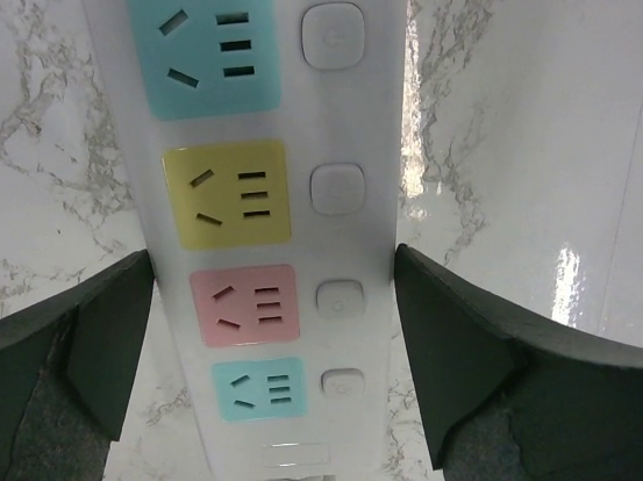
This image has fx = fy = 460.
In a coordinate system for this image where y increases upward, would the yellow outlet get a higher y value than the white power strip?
no
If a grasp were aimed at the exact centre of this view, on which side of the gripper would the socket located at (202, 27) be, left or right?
left
